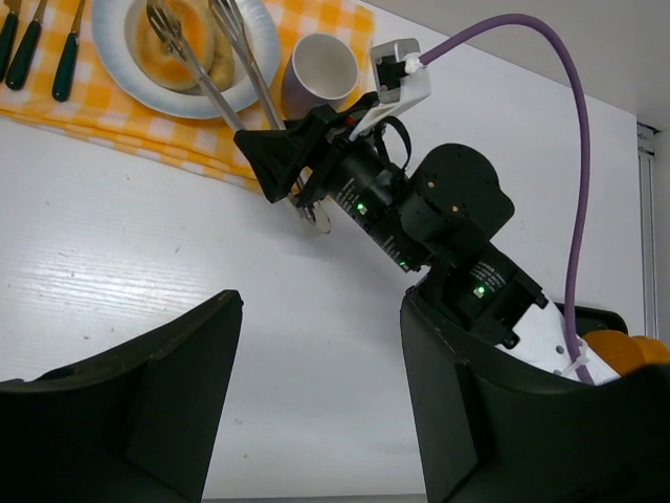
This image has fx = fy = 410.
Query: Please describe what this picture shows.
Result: The picture shows a black robot arm with a purple cable holding metal tongs over a plate of food on a checked cloth, which lies on a white table.
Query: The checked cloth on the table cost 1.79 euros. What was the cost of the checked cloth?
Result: 1.79 euros
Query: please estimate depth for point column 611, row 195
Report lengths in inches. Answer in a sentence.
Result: Point column 611, row 195 has a depth from the camera of 30.3 inches.
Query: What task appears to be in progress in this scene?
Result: A robot arm appears to be using metal tongs to handle food on a plate.
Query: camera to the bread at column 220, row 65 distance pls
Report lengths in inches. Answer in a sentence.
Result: The image puts the bread at column 220, row 65 at a depth of 19.2 inches.
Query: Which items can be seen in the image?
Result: Robot arm, tongs, plate, bread-like food, white cup, green-handled cutlery, checked cloth, purple cable, white table
